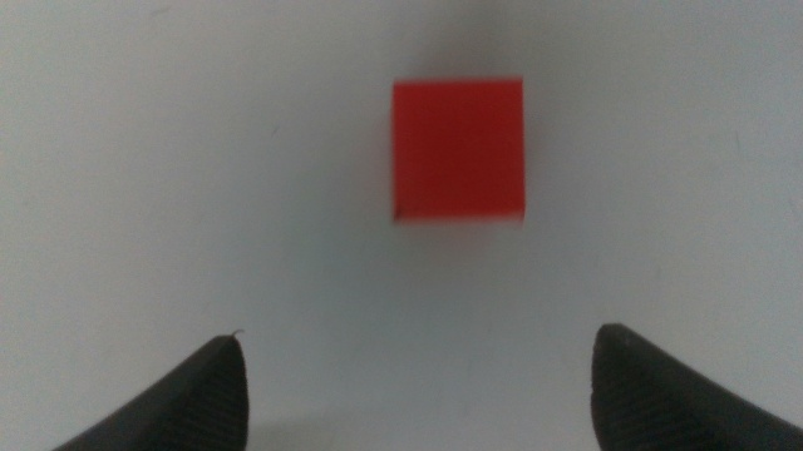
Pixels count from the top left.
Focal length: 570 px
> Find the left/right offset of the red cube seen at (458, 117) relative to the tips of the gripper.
Right: 0.7 inches
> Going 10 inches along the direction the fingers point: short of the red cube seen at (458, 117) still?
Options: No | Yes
No
